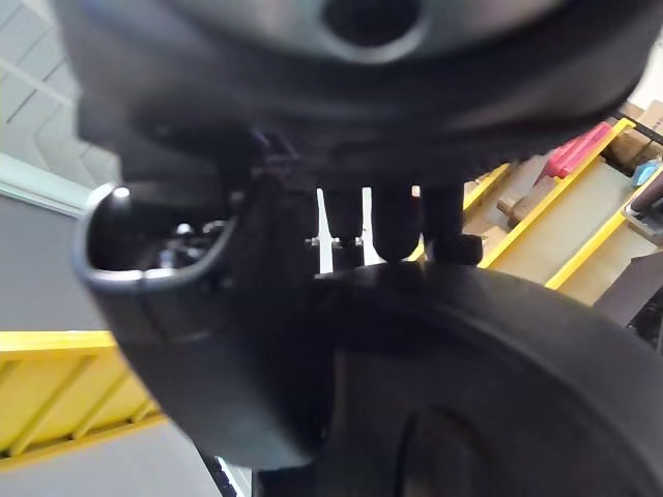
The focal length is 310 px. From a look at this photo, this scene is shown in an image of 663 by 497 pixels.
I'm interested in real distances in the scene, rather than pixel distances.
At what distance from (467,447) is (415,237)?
0.063 meters

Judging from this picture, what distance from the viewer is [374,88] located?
4.9 cm

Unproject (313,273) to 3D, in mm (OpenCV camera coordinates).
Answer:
(-6, 4, 73)

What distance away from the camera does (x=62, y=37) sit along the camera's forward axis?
45mm

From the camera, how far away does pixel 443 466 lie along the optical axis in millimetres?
70

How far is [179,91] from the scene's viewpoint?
4.8 centimetres

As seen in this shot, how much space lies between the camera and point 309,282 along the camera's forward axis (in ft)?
0.237

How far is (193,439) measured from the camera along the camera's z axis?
2.89 inches

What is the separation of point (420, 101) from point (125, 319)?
0.061 m

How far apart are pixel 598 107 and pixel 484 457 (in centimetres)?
7.3

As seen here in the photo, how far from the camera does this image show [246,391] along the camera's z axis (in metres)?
0.064

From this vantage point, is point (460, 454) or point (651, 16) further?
point (460, 454)

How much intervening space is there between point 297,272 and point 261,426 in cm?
3.6

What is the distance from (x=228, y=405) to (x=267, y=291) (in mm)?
27

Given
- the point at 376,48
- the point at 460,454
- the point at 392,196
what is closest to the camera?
the point at 376,48

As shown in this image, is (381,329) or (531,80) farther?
(381,329)

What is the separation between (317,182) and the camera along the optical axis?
6.7cm

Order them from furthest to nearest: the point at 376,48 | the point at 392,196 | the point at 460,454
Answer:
1. the point at 392,196
2. the point at 460,454
3. the point at 376,48

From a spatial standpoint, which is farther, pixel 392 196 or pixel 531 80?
pixel 392 196

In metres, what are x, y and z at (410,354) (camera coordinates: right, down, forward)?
(0.016, 0.023, 0.071)

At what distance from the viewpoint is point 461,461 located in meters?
0.068

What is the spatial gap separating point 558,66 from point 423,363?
0.199 feet

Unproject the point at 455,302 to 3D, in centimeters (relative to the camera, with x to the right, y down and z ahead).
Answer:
(2.7, 1.1, 7.3)
